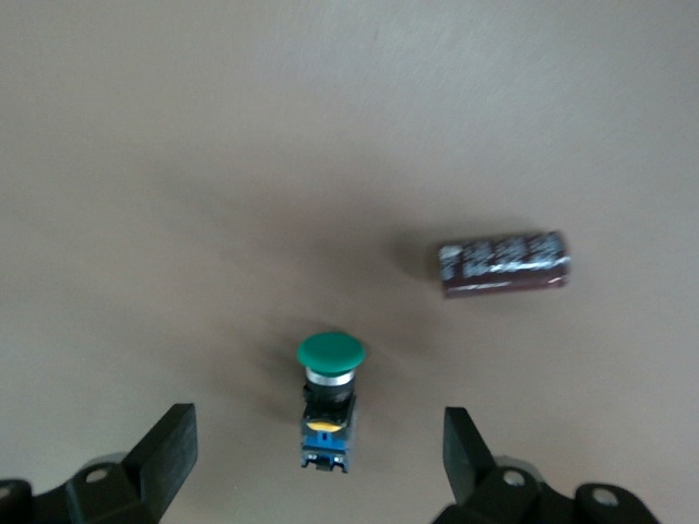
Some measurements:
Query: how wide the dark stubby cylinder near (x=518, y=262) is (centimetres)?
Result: Roughly 2.7 centimetres
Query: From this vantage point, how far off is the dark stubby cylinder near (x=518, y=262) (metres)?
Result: Roughly 0.207 metres
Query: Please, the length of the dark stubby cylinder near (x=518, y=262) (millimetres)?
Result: Roughly 62 millimetres
